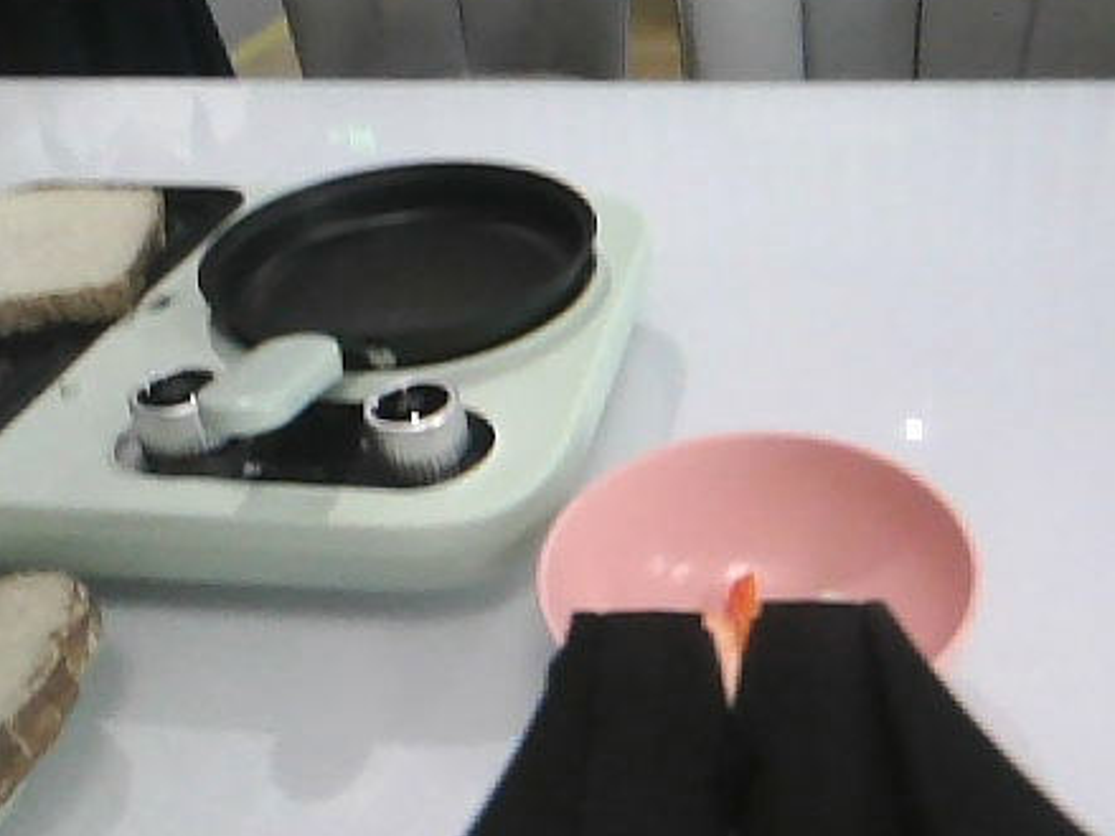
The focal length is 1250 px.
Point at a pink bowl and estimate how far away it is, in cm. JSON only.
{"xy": [814, 514], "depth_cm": 43.0}
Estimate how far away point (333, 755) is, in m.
0.395
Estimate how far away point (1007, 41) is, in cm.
125.8
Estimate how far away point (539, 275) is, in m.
0.536
